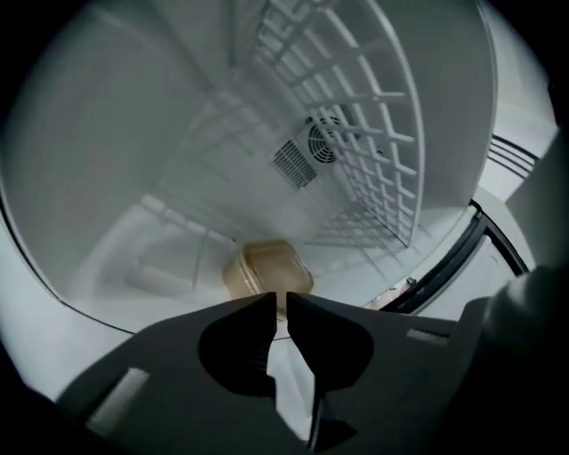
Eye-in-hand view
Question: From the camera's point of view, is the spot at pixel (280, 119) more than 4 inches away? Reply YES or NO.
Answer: YES.

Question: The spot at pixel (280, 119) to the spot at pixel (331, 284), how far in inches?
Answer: About 12.3 inches.

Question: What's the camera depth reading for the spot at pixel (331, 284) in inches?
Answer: About 10.2 inches.

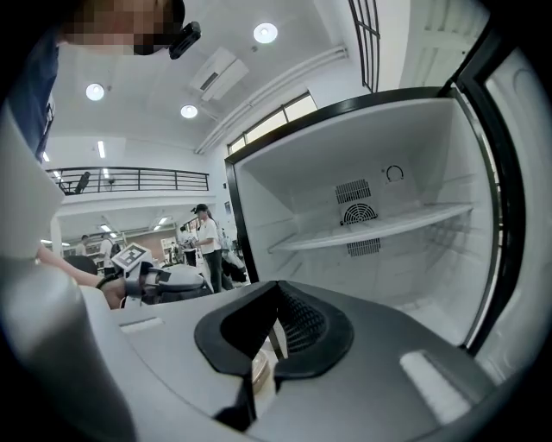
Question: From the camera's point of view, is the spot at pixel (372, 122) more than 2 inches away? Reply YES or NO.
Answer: YES.

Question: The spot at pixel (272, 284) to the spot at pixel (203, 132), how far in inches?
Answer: About 233.3 inches.

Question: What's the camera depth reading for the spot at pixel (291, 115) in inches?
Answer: About 120.8 inches.

